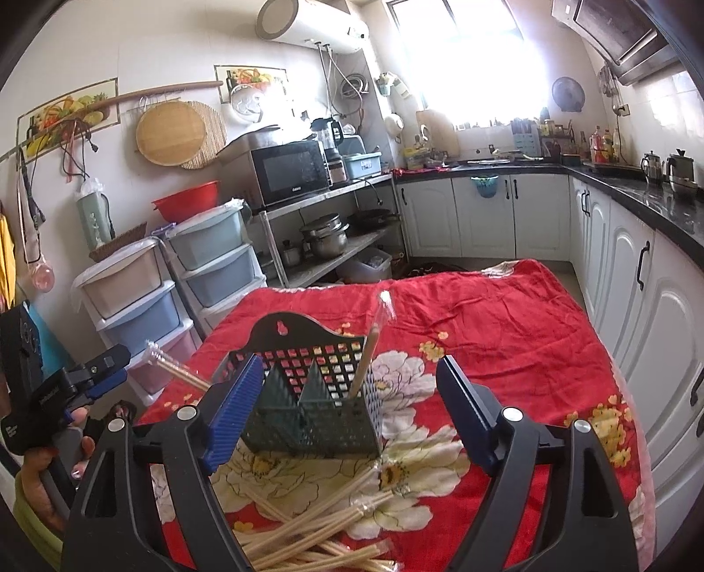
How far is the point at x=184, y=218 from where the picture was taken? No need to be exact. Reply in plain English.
Its depth is about 86 cm.

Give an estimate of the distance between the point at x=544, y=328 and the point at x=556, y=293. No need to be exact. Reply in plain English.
My estimate is 11 cm.

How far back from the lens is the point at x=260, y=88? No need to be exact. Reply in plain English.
The camera is 129 cm from the point at x=260, y=88.

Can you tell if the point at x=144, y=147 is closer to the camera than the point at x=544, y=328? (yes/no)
No.

